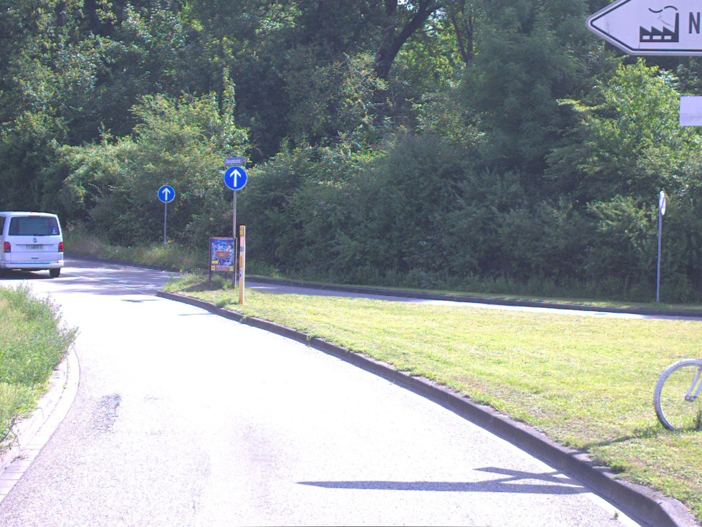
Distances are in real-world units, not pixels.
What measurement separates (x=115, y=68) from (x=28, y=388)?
2365 inches

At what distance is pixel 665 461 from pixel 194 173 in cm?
4259

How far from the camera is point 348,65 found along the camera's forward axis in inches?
2712

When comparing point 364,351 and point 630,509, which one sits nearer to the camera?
point 630,509

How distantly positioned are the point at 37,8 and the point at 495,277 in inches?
1301

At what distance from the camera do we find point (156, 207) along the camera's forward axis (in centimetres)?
5835

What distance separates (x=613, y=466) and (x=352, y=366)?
11.0 metres

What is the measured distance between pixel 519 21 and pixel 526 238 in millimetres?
8843

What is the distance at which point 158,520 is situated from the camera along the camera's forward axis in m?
9.07

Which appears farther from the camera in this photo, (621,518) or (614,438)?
(614,438)

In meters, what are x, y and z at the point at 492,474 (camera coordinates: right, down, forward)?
(1.07, 1.59, 11.36)

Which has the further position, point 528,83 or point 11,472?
point 528,83

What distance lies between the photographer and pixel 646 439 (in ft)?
40.5

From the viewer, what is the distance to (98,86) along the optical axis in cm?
6864

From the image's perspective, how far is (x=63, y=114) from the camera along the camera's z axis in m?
66.5

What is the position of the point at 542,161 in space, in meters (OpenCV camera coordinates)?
(6.02, -3.19, 47.35)

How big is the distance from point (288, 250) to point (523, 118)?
8.89m

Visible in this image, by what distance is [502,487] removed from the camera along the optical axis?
10.8m

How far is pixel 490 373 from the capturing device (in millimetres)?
19194

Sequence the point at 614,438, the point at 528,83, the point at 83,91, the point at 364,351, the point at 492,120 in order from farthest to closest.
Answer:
the point at 83,91 → the point at 492,120 → the point at 528,83 → the point at 364,351 → the point at 614,438

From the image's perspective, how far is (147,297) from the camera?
126 feet

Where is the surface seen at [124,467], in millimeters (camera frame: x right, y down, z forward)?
(-1690, 1519, 11258)

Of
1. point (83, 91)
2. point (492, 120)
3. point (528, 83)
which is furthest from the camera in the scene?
point (83, 91)
